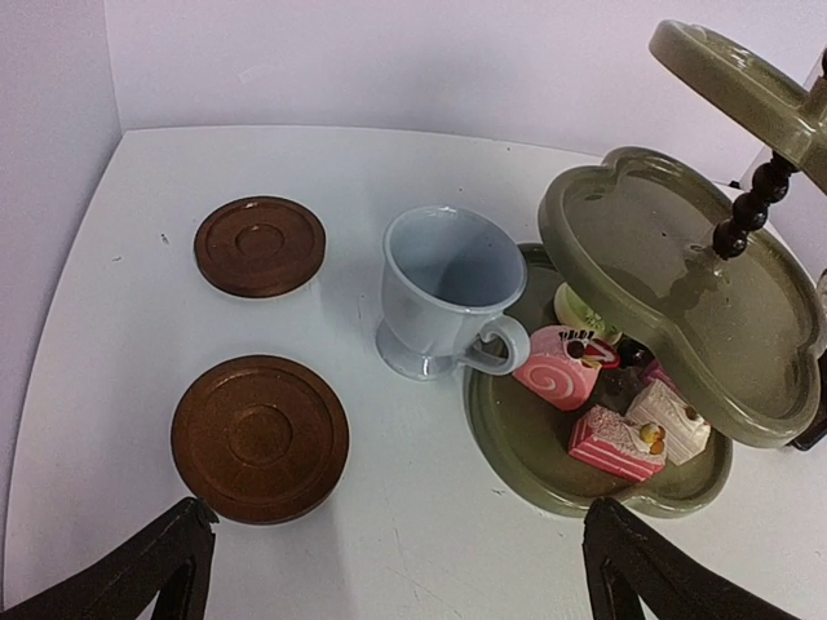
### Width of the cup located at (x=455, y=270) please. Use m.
~0.081 m.

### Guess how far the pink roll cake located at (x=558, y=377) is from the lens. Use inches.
~11.4 in.

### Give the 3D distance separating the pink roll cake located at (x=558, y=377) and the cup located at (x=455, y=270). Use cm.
~10.4 cm.

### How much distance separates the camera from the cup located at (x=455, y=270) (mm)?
~303 mm.

